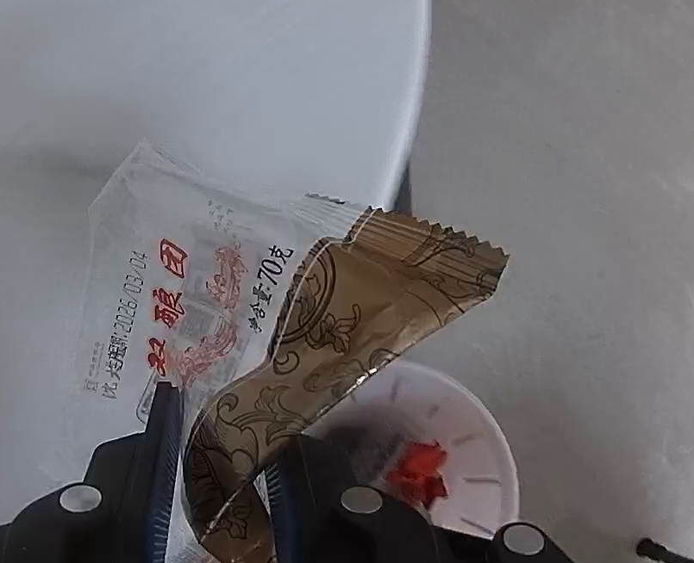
### How far do you reckon the white bin seen at 471,459 is from the wrapper seen at 221,321? Measure in meters. Reply in plain English.
Approximately 0.43 meters.

### Give the 3D distance separating the surface at 50,548 and the floor seen at 652,132. Measure in meters. Reply in plain English.
Around 1.32 meters.

### Tell me the distance between the camera and the white bin seen at 471,459. Measure in meters. Reply in plain English.
Roughly 0.48 meters.

### What is the distance between the camera and the surface at 631,239? Measure in meters. Reply in plain English.
It's about 0.99 meters away.

### Now determine: the wrapper seen at 221,321 or the floor seen at 652,132, which is farther from the camera? Reply in plain English.
The floor is further away.

